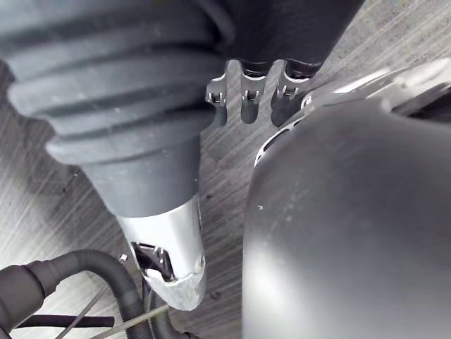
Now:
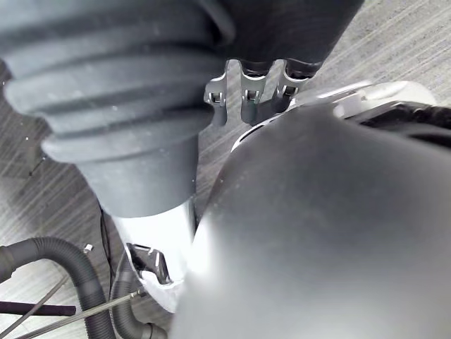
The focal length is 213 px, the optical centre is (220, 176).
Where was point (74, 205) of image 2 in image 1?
[105, 218]
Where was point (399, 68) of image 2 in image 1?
[433, 48]
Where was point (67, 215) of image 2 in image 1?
[99, 228]
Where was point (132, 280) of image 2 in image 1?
hidden
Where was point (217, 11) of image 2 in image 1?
on the gripper
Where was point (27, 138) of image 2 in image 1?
hidden
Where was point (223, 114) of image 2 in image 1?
on the gripper
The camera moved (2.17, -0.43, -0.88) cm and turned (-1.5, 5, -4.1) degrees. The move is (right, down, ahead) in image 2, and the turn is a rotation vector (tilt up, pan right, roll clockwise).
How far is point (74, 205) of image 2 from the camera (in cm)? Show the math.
Same point in image 1: (105, 218)
Lens distortion: small
With the camera's turn undone = (105, 218) rotated by (1.5, -5, 4.1) degrees = (78, 205)
Parallax in x = 78 − 74 = 4 px, too small to triangulate
Estimated depth ≈ 85.2 cm
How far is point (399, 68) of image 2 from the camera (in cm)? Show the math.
Same point in image 1: (433, 48)
Lens distortion: too large to triangulate
Estimated depth ≈ 45.2 cm
